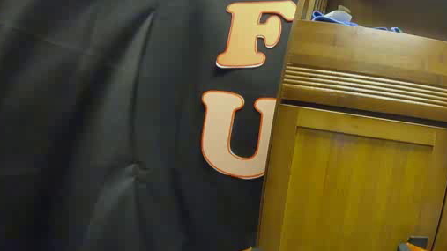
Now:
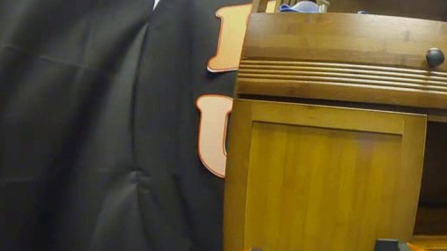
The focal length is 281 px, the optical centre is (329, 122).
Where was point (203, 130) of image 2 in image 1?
[207, 126]
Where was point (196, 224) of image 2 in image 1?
[193, 220]
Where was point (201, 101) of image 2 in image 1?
[207, 97]
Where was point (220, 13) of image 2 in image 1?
[232, 9]
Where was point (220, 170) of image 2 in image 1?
[225, 167]
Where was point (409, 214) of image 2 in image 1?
[434, 217]
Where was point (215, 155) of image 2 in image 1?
[220, 151]
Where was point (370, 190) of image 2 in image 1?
[402, 194]
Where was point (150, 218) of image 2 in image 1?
[146, 213]
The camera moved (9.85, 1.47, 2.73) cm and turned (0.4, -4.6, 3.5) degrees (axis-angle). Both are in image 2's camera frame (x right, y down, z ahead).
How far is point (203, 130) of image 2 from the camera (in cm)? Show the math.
In image 1: (207, 126)
Lens distortion: too large to triangulate
Estimated depth ≈ 95.6 cm
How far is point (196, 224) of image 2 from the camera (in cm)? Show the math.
In image 1: (193, 220)
Lens distortion: too large to triangulate
Estimated depth ≈ 98.3 cm
